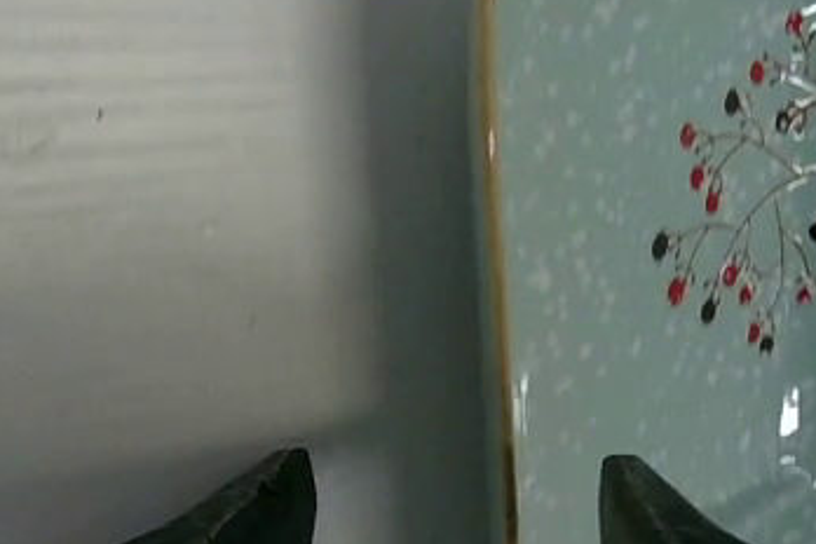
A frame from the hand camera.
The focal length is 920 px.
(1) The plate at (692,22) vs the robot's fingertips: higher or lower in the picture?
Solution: Higher
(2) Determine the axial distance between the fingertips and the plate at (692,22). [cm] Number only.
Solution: 8.1
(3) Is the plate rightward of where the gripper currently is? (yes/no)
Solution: Yes
